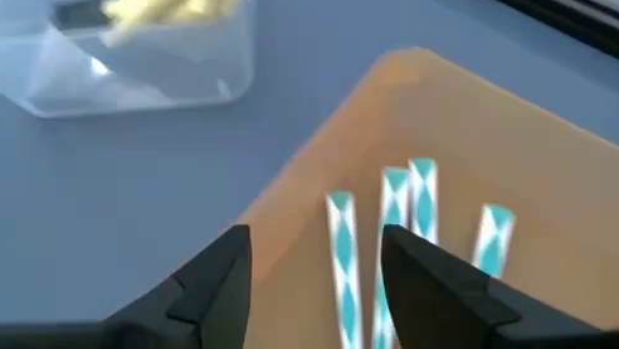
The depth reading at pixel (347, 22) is 31.5 cm.
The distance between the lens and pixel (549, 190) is 24.7 cm.
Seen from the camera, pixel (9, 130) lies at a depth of 29.3 cm.
